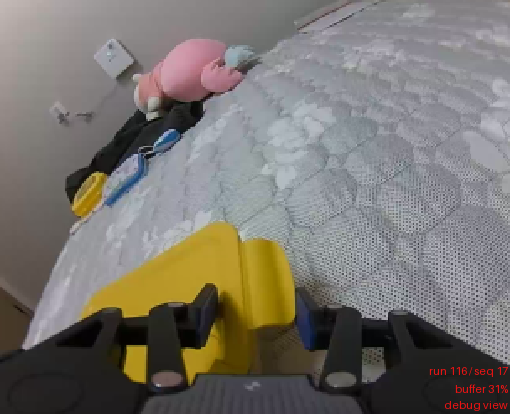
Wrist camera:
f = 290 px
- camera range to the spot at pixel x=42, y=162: 51.0 inches
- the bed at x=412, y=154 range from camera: 9.8 inches
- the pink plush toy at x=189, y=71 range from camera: 35.5 inches
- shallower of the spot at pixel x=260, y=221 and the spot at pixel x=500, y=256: the spot at pixel x=500, y=256
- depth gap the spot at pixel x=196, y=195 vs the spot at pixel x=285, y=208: 5.9 inches
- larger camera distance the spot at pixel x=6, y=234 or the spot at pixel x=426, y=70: the spot at pixel x=6, y=234
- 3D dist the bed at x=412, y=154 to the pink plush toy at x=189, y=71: 33.5 inches
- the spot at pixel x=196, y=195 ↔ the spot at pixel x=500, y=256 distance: 15.9 inches
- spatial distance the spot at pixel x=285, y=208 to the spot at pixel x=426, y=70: 11.4 inches
